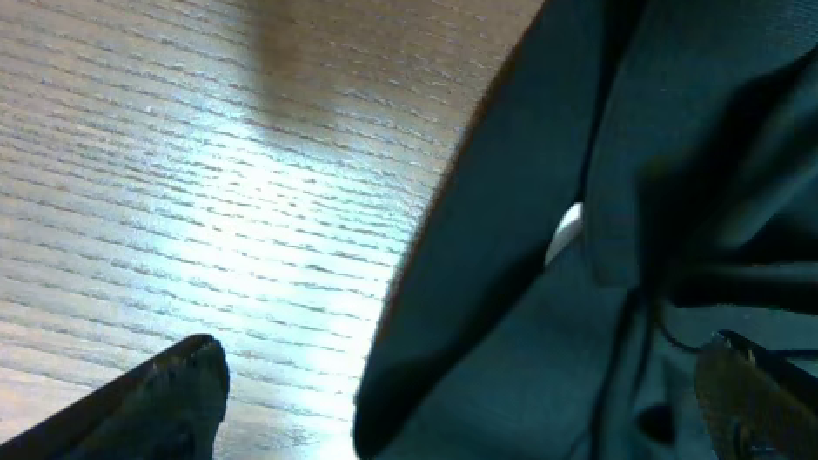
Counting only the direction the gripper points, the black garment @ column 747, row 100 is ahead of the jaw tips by 0.08 m.
